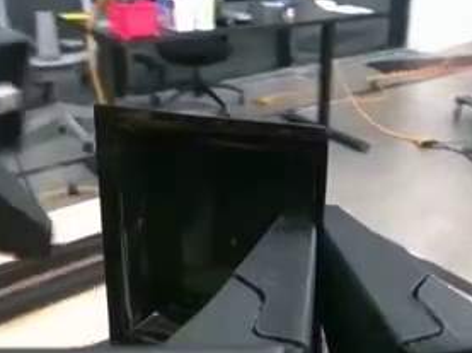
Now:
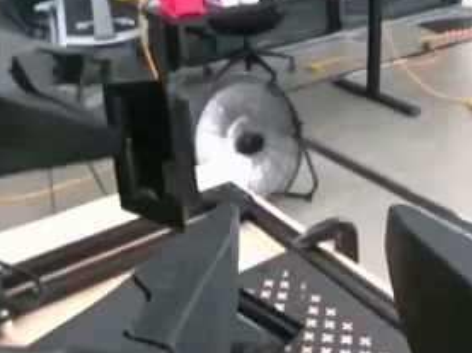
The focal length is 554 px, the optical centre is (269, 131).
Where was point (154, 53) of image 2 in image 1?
[101, 77]
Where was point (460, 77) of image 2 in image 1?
[408, 116]
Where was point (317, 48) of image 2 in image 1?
[267, 83]
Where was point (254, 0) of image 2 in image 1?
[209, 27]
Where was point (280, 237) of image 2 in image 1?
hidden
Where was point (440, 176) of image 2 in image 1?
[390, 212]
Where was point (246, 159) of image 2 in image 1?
hidden
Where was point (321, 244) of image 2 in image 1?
hidden
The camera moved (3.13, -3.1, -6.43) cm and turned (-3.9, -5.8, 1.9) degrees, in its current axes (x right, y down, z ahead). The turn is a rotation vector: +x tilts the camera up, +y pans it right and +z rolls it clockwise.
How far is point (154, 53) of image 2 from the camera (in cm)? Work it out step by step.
Match in image 1: (101, 77)
Lens distortion: small
With the camera's turn undone = (101, 77) rotated by (3.9, 5.8, -1.9) degrees = (157, 45)
Shift in y = 45 - 53 = -8 px, too small to triangulate
Estimated depth ≈ 299.1 cm
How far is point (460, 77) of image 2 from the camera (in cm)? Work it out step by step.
Match in image 1: (408, 116)
Lens distortion: small
With the camera's turn undone = (408, 116) rotated by (3.9, 5.8, -1.9) degrees = (469, 71)
Shift in x = 469 - 460 = 9 px, too small to triangulate
Estimated depth ≈ 390.9 cm
